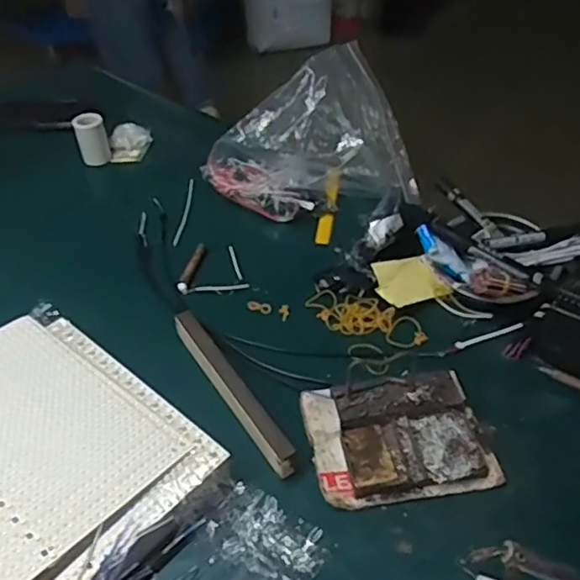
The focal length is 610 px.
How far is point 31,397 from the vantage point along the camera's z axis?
0.510 meters

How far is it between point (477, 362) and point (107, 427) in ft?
1.118

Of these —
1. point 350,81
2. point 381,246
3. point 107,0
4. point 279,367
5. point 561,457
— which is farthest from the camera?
point 107,0

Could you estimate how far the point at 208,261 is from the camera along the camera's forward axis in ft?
2.285

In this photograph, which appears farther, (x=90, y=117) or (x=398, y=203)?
(x=90, y=117)

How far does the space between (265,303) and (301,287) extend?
0.047m

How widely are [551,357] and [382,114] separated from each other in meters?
0.384

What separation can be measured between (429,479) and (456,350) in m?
0.151

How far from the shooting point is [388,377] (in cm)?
55.0

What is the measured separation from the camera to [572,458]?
0.511m

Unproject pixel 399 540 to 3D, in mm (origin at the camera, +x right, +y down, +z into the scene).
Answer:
(83, 190, 464)

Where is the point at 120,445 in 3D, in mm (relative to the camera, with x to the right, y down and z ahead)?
(-133, 122, 479)

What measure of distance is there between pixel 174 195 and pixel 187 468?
1.411 feet

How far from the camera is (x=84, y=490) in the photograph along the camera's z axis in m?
0.447

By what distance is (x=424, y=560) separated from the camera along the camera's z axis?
17.82 inches

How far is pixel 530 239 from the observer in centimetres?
62.5

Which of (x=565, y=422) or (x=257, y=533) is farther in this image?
(x=565, y=422)

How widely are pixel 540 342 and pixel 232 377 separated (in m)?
0.298

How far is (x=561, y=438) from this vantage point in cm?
52.4

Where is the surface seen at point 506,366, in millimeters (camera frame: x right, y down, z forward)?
(205, 73, 581)

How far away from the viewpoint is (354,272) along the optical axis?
64.4cm

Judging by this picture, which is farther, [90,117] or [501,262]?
[90,117]

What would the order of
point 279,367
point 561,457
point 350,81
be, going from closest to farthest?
1. point 561,457
2. point 279,367
3. point 350,81
